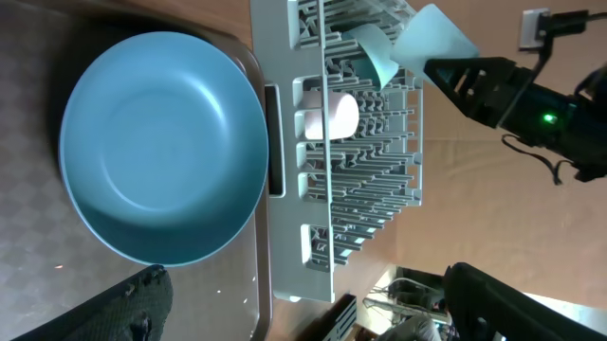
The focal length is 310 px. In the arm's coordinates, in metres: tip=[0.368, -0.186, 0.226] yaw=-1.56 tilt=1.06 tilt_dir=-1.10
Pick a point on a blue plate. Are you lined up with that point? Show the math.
Blue plate: at (163, 140)
Spot straight below the gripper: (30, 205)
Offset right in the image ≈ 0.103 m
Offset up in the image ≈ 0.050 m
Image right, in the arm's axes = (cos(yaw), sin(yaw)) = (cos(-1.56), sin(-1.56)) = (0.011, -1.000)
Image up, in the arm's axes = (-sin(yaw), cos(yaw)) = (1.000, 0.011)
Move = offset right · image right + offset up · image up = 0.103 · (0.011, -1.000) + 0.050 · (1.000, 0.011) = (0.051, -0.102) m
Goal = tip + move = (0.368, -0.186) + (0.051, -0.102) = (0.419, -0.288) m
Distance to move = √(0.051² + (-0.102)²) = 0.114 m
Lined up (within 0.02 m)? 0.114 ≥ 0.02, so no
